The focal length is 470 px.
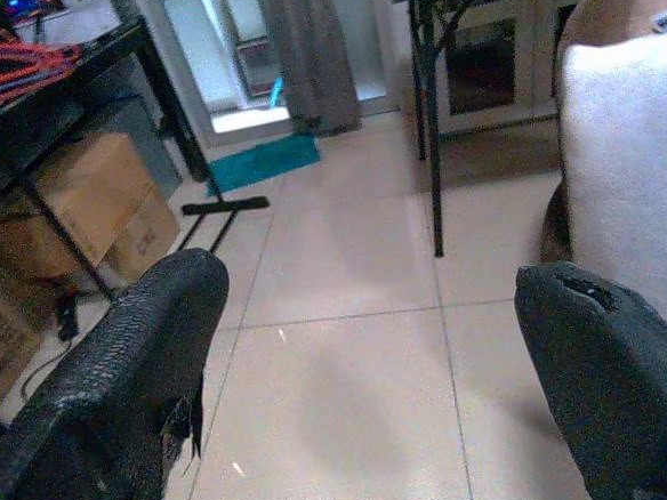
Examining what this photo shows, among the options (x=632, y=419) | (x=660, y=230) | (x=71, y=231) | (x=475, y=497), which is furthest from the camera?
(x=71, y=231)

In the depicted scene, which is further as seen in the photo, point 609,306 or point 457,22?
point 457,22

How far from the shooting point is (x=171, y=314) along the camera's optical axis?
7.3 cm

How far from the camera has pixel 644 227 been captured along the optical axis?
49.6cm

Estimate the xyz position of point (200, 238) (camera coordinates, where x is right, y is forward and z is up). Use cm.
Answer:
(-45.0, 157.3, 4.0)

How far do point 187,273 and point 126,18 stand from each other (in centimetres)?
171.4

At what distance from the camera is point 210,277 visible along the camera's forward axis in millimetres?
87

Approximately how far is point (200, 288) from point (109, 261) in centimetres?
141.9

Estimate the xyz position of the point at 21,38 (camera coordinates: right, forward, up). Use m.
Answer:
(-0.843, 1.234, 0.572)

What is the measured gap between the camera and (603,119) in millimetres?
493

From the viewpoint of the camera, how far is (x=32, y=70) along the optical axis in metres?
0.919

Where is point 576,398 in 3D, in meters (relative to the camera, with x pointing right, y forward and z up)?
(0.042, 0.080, -0.026)

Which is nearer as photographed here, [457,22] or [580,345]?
[580,345]

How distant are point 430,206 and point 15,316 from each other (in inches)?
47.99

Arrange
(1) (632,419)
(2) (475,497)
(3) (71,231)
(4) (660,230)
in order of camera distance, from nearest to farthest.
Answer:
(1) (632,419), (4) (660,230), (2) (475,497), (3) (71,231)

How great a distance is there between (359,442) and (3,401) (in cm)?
93.8

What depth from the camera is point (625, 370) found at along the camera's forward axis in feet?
0.221

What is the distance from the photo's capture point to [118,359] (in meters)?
0.062

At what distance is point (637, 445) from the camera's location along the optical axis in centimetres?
6.6

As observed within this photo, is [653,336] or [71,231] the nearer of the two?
[653,336]

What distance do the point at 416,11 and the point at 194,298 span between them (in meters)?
1.140

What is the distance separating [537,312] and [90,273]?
3.842 ft

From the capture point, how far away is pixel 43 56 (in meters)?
0.934
